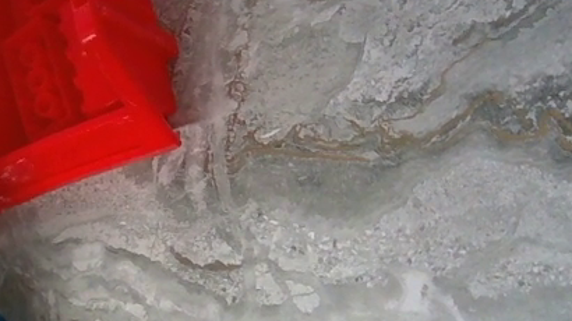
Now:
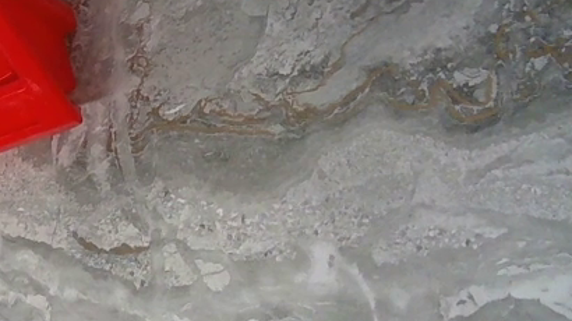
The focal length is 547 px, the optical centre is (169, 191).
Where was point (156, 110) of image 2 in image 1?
[252, 134]
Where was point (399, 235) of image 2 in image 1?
[499, 268]
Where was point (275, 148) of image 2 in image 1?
[369, 175]
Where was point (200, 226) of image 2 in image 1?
[291, 248]
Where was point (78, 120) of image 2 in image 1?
[177, 143]
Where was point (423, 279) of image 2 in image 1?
[524, 316]
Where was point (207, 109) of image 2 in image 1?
[302, 134]
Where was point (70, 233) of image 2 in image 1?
[167, 248]
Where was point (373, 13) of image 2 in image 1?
[477, 39]
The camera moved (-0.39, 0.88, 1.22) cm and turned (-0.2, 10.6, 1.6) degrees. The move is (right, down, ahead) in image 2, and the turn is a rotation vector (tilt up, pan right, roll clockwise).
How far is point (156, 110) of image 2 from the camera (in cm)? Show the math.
In image 1: (252, 134)
Lens distortion: small
Corrected for the turn = (252, 134) rotated by (0.2, -10.6, -1.6) degrees = (149, 132)
Shift in y = 132 - 110 = 22 px
Pixels from centre = 132 - 191 = -59 px
Depth = (focal length * move down - pixels from centre * move ahead) / shift = (547 * 0.88 - (-59) * 1.22) / 22 = (481.36 - (-71.98)) / 22 = 553.34 / 22 = 25.2 cm
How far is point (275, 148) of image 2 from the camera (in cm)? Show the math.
In image 1: (369, 175)
Lens distortion: small
Corrected for the turn = (369, 175) rotated by (0.2, -10.6, -1.6) degrees = (260, 170)
Shift in y = 170 - 148 = 22 px
Pixels from centre = 170 - 191 = -21 px
Depth = (focal length * move down - pixels from centre * move ahead) / shift = (547 * 0.88 - (-21) * 1.22) / 22 = (481.36 - (-25.62)) / 22 = 506.98 / 22 = 23.0 cm
